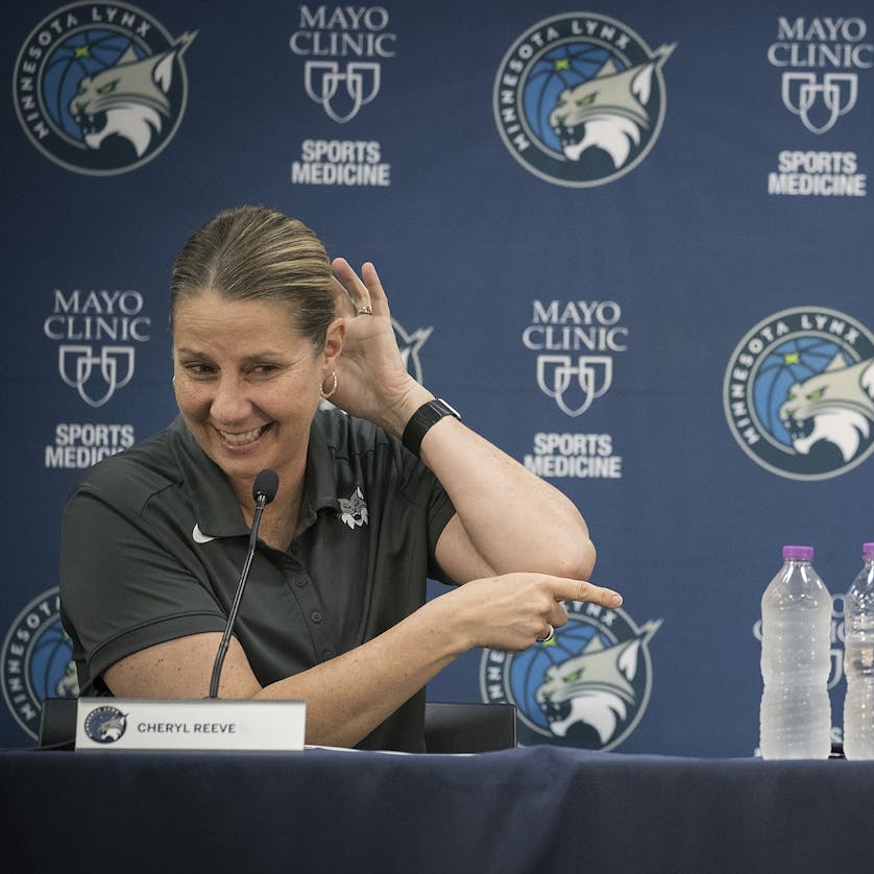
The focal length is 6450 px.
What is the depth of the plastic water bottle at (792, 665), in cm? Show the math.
Opposite edges: (797, 545), (794, 759)
Physical size across the view ≈ 23.5 cm
Apparent size = √((797 − 794)² + (759 − 545)²) = 214 px
Depth = focal length × physical size ÷ apparent size = 6450 × 23.5 ÷ 214 = 708.3 cm
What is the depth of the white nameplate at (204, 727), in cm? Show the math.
Opposite edges: (76, 724), (305, 724)
Physical size across the view ≈ 23.8 cm
Apparent size = 305 − 76 = 229 px
Depth = focal length × physical size ÷ apparent size = 6450 × 23.8 ÷ 229 = 670.3 cm
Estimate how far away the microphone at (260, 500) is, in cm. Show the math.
Opposite edges: (272, 471), (208, 699)
Physical size across the view ≈ 25.9 cm
Apparent size = √((272 − 208)² + (699 − 471)²) = 237 px
Depth = focal length × physical size ÷ apparent size = 6450 × 25.9 ÷ 237 = 704.9 cm
